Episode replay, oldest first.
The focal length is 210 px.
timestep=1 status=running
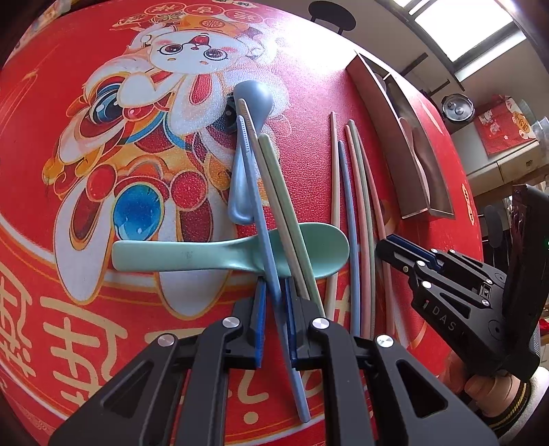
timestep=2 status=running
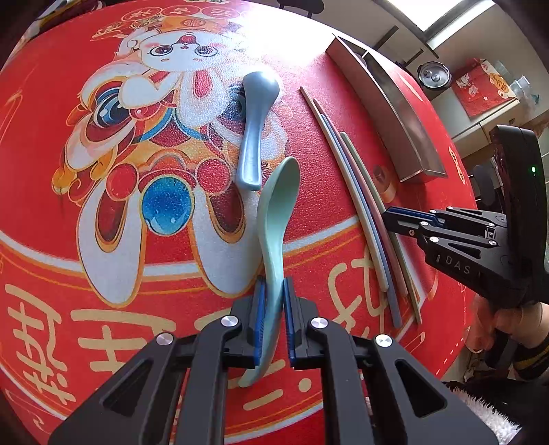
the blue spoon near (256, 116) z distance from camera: 15.3 cm
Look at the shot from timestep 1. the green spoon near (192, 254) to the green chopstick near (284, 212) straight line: 5.7 cm
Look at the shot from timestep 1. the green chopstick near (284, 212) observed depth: 12.4 cm
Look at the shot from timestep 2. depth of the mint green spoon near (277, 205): 13.0 cm
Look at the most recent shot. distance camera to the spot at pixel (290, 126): 17.6 cm
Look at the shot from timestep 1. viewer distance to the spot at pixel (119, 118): 11.6 cm
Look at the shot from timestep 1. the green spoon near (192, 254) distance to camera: 10.1 cm
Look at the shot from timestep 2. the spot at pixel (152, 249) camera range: 11.1 cm
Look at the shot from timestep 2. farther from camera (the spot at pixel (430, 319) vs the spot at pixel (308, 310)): The spot at pixel (430, 319)
